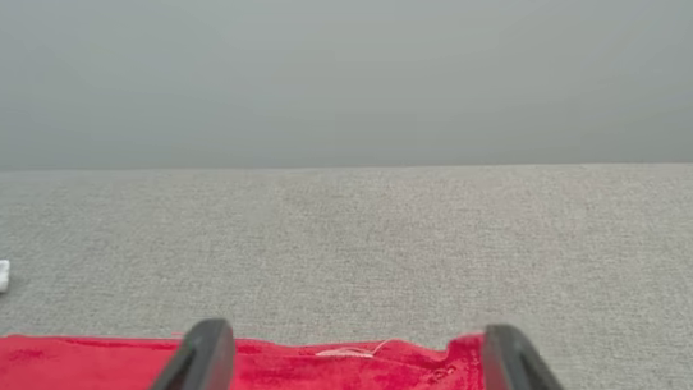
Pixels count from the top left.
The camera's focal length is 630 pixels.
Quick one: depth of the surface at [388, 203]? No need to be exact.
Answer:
Somewhere near 0.42 m.
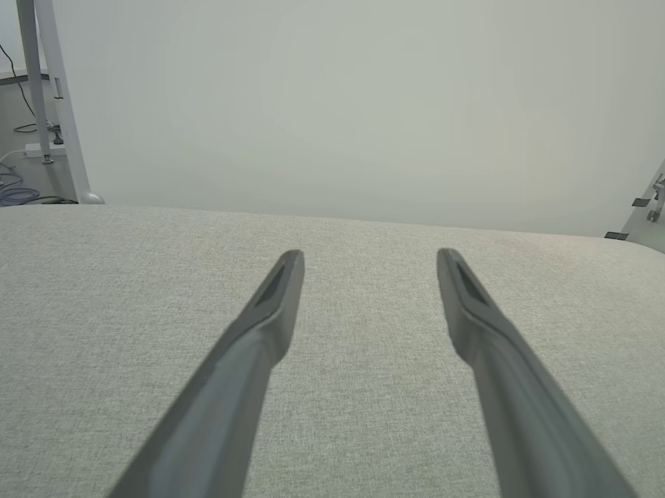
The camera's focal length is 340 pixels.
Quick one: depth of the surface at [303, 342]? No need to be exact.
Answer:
Somewhere near 0.27 m.
